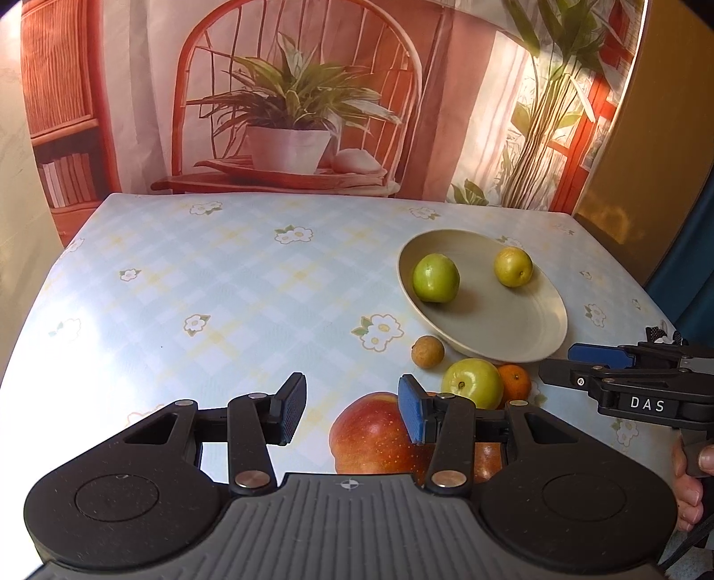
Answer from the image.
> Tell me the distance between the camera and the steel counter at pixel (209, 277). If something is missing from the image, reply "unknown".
unknown
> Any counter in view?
Yes.
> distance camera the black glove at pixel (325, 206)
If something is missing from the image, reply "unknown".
unknown
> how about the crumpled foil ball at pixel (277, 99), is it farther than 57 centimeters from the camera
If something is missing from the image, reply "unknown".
unknown
